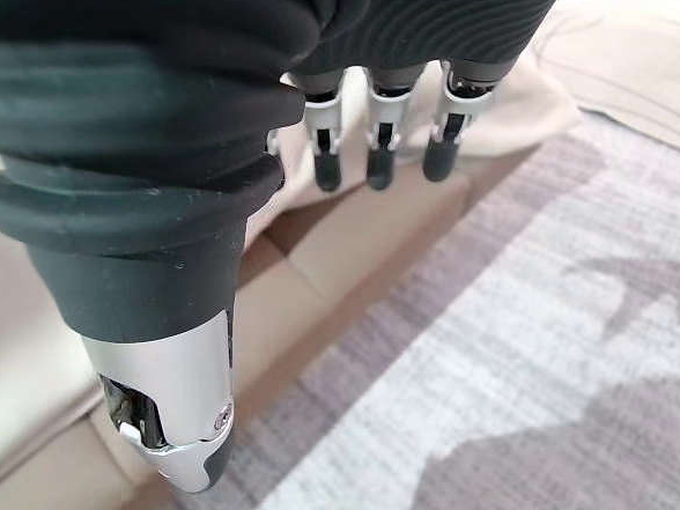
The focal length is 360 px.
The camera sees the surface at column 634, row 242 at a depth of 63.8 cm.
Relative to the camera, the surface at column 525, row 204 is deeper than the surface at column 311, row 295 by 33.3 cm.
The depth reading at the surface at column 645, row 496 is 43.9 cm.
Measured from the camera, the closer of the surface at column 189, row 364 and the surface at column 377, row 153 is the surface at column 189, row 364.
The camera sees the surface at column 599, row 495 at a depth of 44.1 cm.
